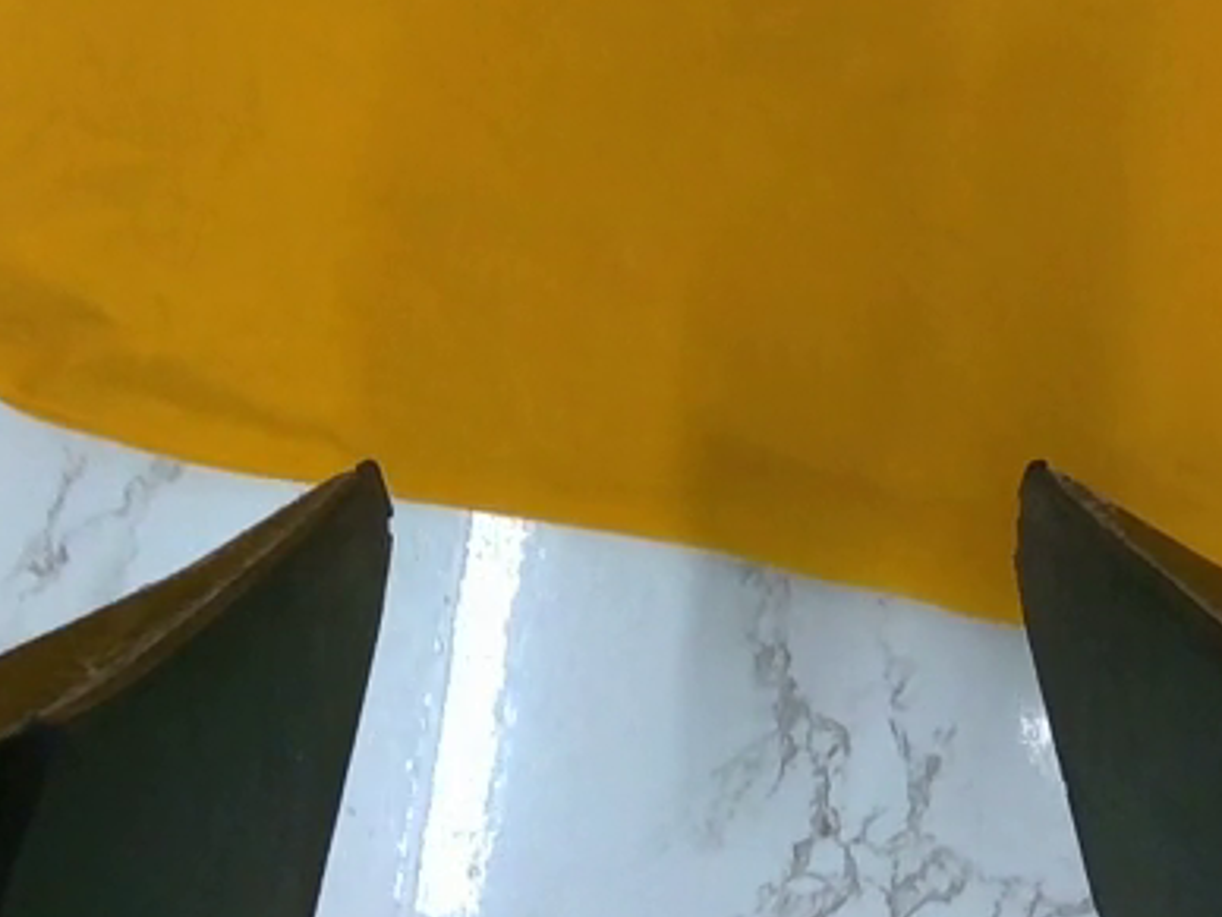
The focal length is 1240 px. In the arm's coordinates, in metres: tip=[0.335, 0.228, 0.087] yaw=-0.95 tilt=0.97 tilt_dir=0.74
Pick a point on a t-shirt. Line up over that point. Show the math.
T-shirt: at (744, 61)
Where the gripper would land: (768, 483)
Gap right in the image ≈ -0.004 m
Gap up in the image ≈ 0.075 m
Image right, in the arm's axes = (cos(yaw), sin(yaw)) = (cos(-0.95), sin(-0.95)) = (0.582, -0.813)
Image up, in the arm's axes = (-sin(yaw), cos(yaw)) = (0.813, 0.582)
Move = gap right · image right + gap up · image up = -0.004 · (0.582, -0.813) + 0.075 · (0.813, 0.582) = (0.059, 0.047) m
Target = tip + move = (0.335, 0.228) + (0.059, 0.047) = (0.394, 0.275) m
Length of the move = √(0.059² + 0.047²) = 0.075 m
Lined up already (within 0.02 m)? 0.075 ≥ 0.02, so no
